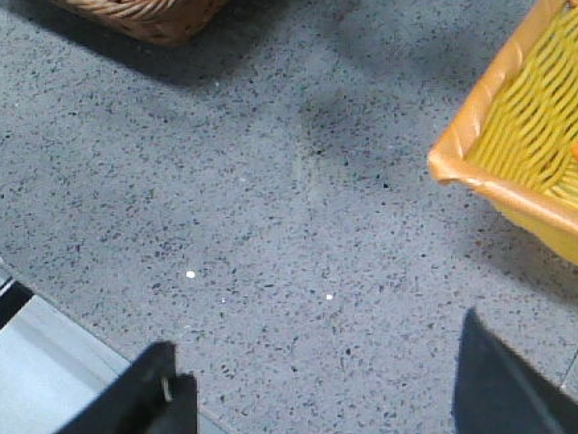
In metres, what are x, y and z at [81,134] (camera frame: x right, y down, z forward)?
(-0.127, -0.051, 0.402)

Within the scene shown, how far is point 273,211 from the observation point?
1.153ft

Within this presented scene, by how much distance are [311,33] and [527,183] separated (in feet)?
0.621

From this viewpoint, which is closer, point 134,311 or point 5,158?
point 134,311

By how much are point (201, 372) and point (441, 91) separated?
21.0cm

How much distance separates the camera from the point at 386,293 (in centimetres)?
31.6

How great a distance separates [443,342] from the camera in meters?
0.298

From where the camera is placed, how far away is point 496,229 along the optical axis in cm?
32.6

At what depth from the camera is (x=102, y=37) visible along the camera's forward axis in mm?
450

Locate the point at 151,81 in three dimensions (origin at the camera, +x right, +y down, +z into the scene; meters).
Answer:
(-0.088, -0.087, 0.420)

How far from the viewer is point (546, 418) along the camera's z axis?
0.268 feet

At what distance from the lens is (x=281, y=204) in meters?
0.353

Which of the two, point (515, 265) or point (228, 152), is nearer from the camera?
point (515, 265)

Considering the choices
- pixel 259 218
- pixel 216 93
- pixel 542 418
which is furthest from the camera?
pixel 216 93

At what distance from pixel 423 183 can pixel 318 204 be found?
2.28 inches

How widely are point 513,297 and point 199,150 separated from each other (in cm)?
19.2

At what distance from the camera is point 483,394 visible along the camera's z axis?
98 mm

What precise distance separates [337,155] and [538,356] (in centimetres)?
15.0

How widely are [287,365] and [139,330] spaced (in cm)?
7.7

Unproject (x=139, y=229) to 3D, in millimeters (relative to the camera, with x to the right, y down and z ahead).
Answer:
(-81, 7, 357)

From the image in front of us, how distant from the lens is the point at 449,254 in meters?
0.322

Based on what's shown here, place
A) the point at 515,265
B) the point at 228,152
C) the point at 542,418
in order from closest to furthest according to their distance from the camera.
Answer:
the point at 542,418 → the point at 515,265 → the point at 228,152

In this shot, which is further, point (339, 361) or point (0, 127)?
point (0, 127)
